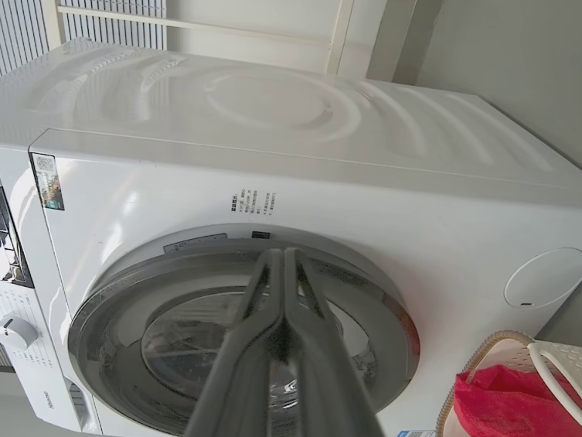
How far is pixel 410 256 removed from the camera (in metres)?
0.46

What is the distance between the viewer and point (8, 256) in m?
0.45

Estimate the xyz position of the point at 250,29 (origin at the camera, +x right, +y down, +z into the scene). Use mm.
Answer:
(-120, -559, 1093)

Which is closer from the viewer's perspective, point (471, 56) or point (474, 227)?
point (474, 227)

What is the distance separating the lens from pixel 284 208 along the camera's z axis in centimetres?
41.7

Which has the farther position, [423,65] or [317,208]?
[423,65]

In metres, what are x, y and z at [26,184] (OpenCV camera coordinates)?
(-0.283, -0.036, 0.388)

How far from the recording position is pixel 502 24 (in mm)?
768

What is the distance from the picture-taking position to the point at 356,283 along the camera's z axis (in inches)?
16.93

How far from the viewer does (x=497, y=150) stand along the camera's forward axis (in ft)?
1.62

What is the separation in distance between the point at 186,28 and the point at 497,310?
41.63 inches

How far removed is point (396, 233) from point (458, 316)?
0.581ft

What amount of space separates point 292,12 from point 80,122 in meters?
0.88

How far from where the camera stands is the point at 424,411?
67.7 centimetres

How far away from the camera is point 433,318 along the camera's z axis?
52.9cm

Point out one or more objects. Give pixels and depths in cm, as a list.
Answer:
- narrow sticker [46, 182]: 38.7 cm

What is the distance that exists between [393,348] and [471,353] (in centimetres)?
14.9
